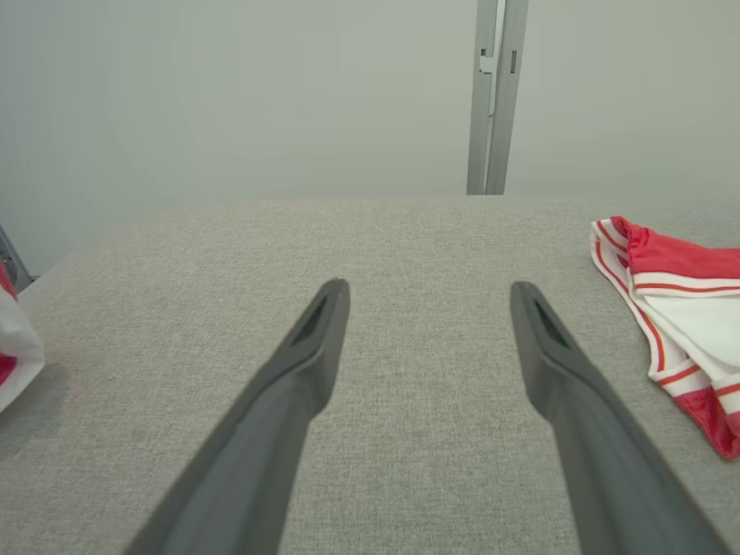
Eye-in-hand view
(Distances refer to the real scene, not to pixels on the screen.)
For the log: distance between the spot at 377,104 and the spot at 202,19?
310 mm

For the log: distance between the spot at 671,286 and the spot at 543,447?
160 mm

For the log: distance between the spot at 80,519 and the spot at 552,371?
236 mm

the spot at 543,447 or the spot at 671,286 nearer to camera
The spot at 543,447

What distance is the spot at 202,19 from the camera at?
670 mm

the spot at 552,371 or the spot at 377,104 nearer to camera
The spot at 552,371

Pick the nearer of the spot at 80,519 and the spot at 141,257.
The spot at 80,519

